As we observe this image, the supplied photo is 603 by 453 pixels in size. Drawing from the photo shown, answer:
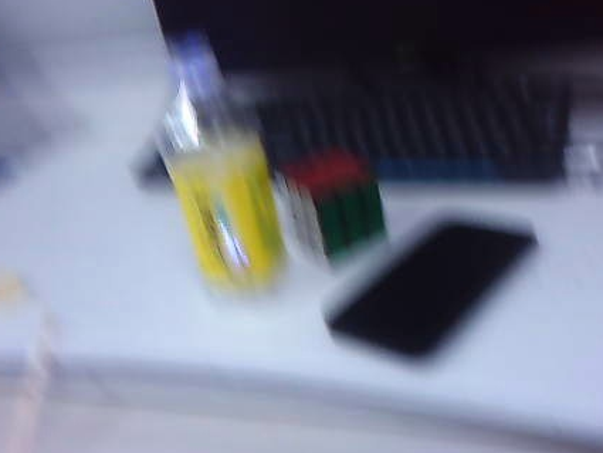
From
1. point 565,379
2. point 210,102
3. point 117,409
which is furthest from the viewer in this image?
point 117,409

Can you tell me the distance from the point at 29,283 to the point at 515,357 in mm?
404

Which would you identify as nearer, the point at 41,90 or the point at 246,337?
the point at 246,337

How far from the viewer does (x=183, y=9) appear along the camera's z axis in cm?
72.3

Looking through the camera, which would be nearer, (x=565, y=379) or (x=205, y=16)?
(x=565, y=379)

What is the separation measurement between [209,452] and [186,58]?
0.252 metres

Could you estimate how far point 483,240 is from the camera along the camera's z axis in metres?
0.461

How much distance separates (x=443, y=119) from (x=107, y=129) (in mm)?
509

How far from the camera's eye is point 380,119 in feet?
2.137

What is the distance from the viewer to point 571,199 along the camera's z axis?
511 mm

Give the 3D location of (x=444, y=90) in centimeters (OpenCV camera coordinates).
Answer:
(14.6, -13.9, 65.9)

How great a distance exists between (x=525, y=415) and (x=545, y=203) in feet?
0.739

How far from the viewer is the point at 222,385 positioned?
44.6 centimetres

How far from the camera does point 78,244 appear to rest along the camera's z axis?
1.996 feet

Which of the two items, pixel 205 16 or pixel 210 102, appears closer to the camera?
pixel 210 102

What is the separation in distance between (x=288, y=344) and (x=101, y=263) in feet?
0.752

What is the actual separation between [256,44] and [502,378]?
1.595ft

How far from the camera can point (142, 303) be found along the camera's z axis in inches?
19.43

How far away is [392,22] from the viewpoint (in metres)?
0.643

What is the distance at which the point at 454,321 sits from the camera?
38.7 centimetres

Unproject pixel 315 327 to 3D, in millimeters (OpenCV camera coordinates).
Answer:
(9, 67, 425)

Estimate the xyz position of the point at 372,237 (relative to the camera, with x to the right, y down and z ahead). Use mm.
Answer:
(56, 9, 510)

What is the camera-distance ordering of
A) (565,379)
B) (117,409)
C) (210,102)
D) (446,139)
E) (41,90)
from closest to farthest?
(565,379) → (210,102) → (117,409) → (446,139) → (41,90)
